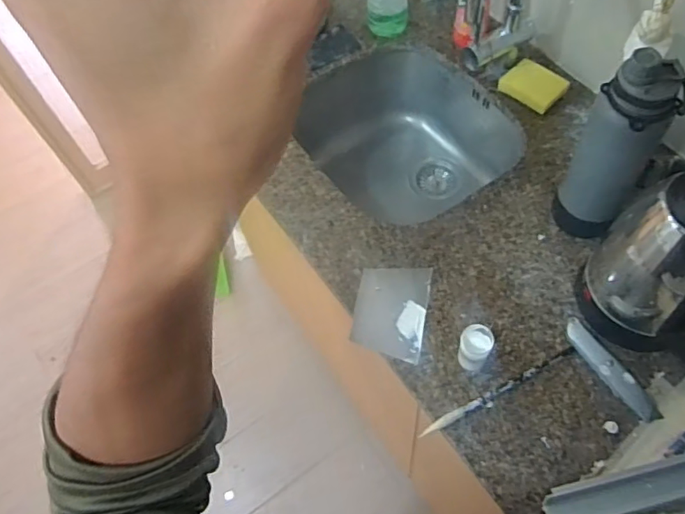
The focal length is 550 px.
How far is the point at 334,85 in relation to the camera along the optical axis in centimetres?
115.5

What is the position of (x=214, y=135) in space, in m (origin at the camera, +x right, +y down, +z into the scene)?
(-0.030, -0.029, 0.132)

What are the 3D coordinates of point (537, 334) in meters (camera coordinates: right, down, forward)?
(0.267, 0.106, 0.725)

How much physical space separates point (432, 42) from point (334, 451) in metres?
1.074

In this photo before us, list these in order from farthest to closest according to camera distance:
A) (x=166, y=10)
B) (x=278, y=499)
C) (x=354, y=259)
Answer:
(x=278, y=499)
(x=354, y=259)
(x=166, y=10)

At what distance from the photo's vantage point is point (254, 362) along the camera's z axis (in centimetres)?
161.8

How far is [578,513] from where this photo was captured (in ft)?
1.872

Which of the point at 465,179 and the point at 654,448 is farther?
the point at 465,179

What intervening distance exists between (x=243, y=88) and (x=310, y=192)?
0.757 m

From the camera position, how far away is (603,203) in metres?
0.689

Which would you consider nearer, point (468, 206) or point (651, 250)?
point (651, 250)

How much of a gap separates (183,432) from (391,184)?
916mm

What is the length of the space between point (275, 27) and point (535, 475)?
64.8cm

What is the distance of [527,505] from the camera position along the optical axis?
2.035 feet

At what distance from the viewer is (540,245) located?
795 mm

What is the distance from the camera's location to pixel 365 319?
756 millimetres

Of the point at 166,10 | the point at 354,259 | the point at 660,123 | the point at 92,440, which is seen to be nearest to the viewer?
the point at 166,10

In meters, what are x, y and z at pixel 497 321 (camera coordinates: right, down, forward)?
(0.214, 0.089, 0.737)

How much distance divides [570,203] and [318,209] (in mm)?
377

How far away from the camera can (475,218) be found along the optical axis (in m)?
0.828

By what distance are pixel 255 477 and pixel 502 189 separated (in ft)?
3.686

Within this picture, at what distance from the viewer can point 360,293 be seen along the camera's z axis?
77.7cm

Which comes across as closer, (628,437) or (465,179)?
(628,437)
